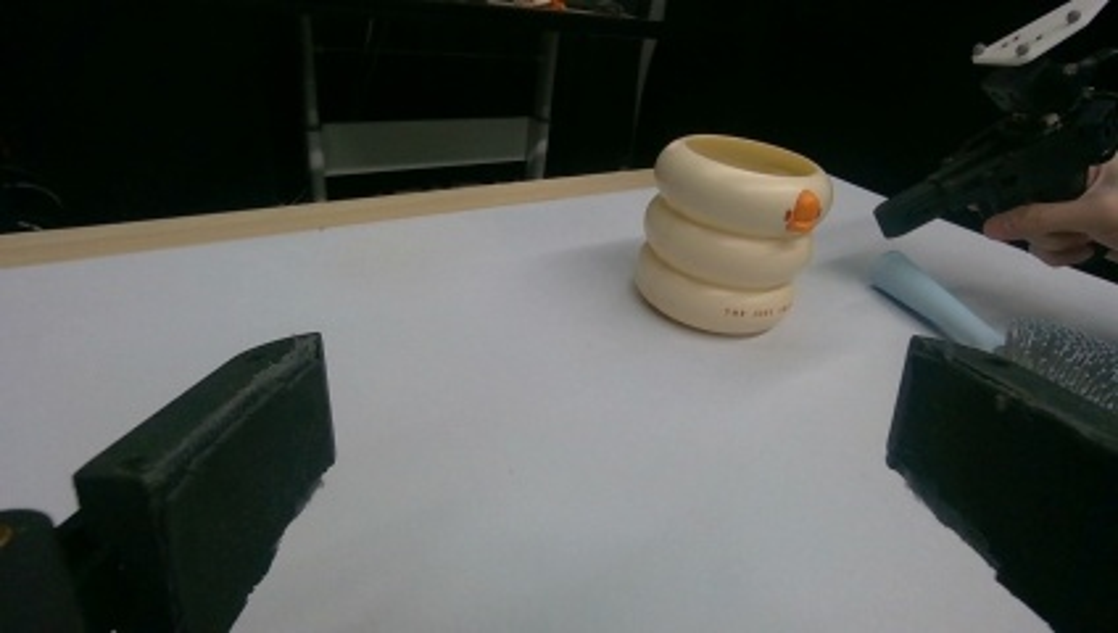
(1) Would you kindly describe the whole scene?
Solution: The view looks across a white tabletop from between two dark gripper jaws. A cream container shaped like three stacked rings, with a small orange detail, stands towards the back, and a light blue brush lies to its right. A hand holds a black device at the right edge, and the background is mostly dark, with a table or frame with metal legs.
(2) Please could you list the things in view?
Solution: Cream ringed container, light blue brush, dark gripper jaws, black handheld device, hand, white tabletop, metal-legged frame.
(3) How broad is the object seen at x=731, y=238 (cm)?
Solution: 9.9 centimetres
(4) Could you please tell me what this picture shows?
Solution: A cream-coloured ringed container and a light blue brush sit on a white tabletop, seen from between the dark jaws of a gripper, with a hand holding a black device at the right.
